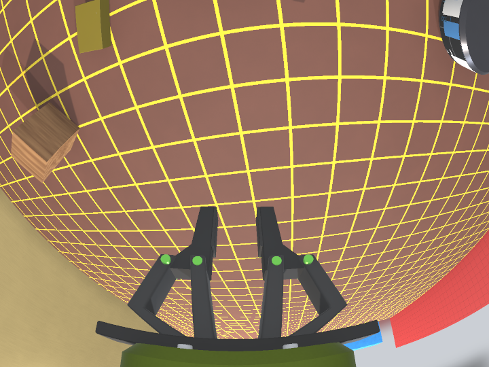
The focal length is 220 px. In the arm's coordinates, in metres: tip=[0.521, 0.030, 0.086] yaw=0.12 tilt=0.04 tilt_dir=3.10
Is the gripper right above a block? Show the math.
Block: at (93, 25)
Spot straight below the gripper: (241, 129)
Error right in the image ≈ -0.119 m
Error up in the image ≈ 0.110 m
Image right, in the arm's axes = (cos(yaw), sin(yaw)) = (cos(0.12), sin(0.12)) = (0.993, 0.120)
Image up, in the arm's axes = (-sin(yaw), cos(yaw)) = (-0.120, 0.993)
Move = error right * image right + error up * image up = -0.119 * (0.993, 0.120) + 0.110 * (-0.120, 0.993) = (-0.131, 0.095) m
New position = tip + move = (0.521, 0.030) + (-0.131, 0.095) = (0.390, 0.125) m
Length of the move = sqrt((-0.131)^2 + 0.095^2) = 0.162 m
Lined up (within 0.02 m)? 0.162 >= 0.02, so no
